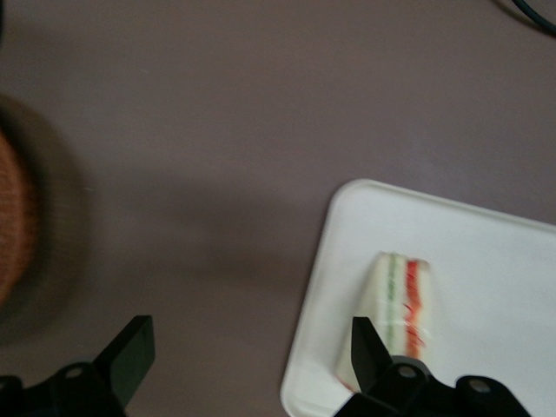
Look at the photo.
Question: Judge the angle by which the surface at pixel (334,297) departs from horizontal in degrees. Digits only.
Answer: 1

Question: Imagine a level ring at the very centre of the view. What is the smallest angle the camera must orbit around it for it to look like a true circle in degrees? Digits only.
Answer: 7

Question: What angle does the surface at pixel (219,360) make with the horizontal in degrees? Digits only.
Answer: 0

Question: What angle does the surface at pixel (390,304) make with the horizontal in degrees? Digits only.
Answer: 48

